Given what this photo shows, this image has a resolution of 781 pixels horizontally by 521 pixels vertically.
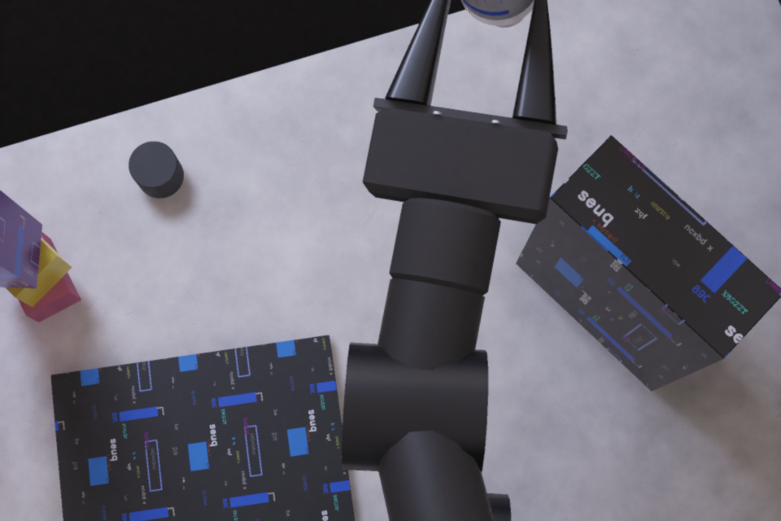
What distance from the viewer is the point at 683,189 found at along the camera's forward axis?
0.98 meters

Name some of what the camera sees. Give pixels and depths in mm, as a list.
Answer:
- box (644, 269): 752 mm

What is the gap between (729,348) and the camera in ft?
2.43

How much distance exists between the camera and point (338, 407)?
0.93m

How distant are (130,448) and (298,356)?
149 mm

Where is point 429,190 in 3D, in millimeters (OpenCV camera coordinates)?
(22, -39, 664)

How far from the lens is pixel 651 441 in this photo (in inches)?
36.94

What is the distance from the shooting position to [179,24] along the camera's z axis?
57.36 inches

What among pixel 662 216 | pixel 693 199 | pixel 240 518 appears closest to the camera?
pixel 662 216

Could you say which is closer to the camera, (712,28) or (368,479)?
(368,479)

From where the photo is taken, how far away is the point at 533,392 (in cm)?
94.6

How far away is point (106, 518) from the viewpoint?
0.91 m

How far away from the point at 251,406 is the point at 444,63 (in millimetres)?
332

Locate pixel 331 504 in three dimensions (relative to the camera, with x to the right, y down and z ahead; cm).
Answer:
(-4.6, 18.9, 91.5)

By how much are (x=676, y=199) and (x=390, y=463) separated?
26.9 cm

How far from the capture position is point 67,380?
93.5 cm

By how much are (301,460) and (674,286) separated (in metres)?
0.34

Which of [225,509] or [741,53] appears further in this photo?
[741,53]
